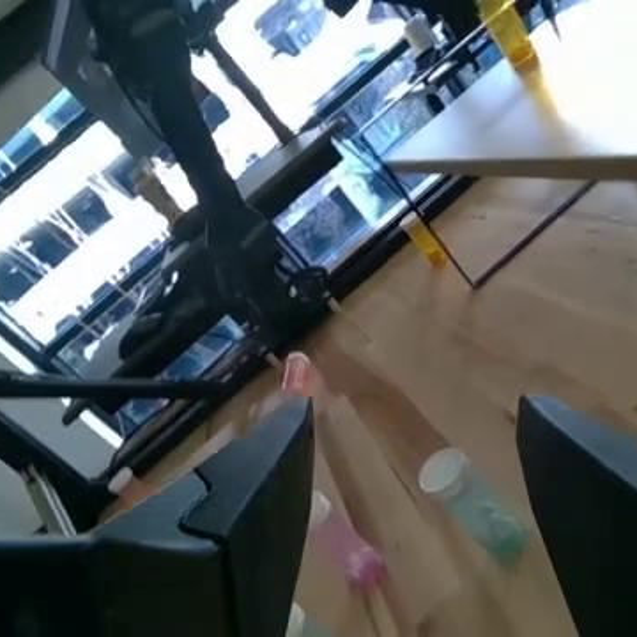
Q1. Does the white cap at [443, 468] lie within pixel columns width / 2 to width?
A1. yes

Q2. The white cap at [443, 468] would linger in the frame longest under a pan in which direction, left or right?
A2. right

